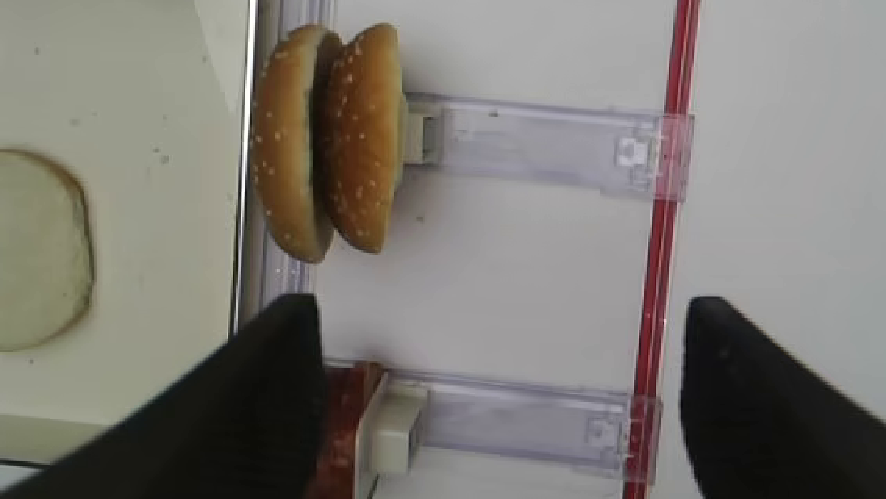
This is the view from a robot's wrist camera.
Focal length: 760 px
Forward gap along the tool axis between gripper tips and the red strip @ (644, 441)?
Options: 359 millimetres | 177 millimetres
177 millimetres
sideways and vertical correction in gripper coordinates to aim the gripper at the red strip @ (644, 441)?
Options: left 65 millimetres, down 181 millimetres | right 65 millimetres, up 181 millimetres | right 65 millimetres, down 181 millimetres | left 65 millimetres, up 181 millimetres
right 65 millimetres, down 181 millimetres
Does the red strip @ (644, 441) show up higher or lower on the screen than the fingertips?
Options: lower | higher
lower
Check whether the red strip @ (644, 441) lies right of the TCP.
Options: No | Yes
Yes
